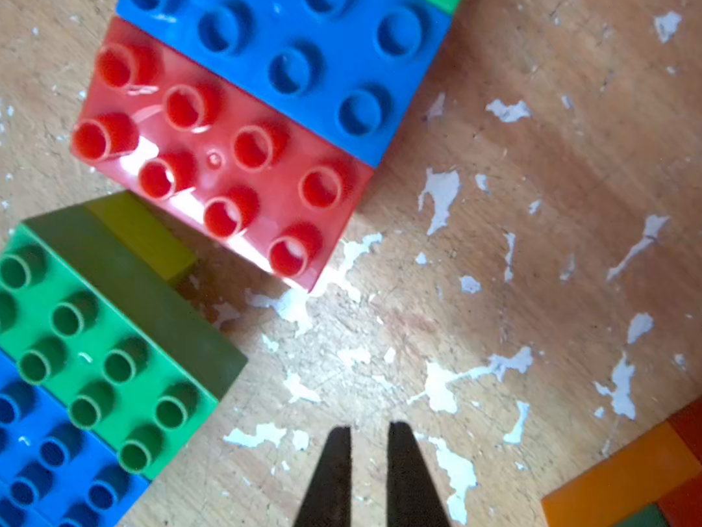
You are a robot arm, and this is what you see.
### How far away from the viewer does the green brick @ (75, 306) sit in metres? Tell me briefly.
I'd estimate 0.105 m.

### From this vantage point, how far off is the blue brick @ (304, 27) in metres? Tell me briefly.
Looks like 0.096 m.

### I want to know how far the blue brick @ (304, 27) is from the green brick @ (75, 306). (Unit: metres) Tell me briefly.
Around 0.082 m.

### Give me a length estimate for the green brick @ (75, 306). (Unit: metres) Tell me briefly.
0.061 m, roughly.

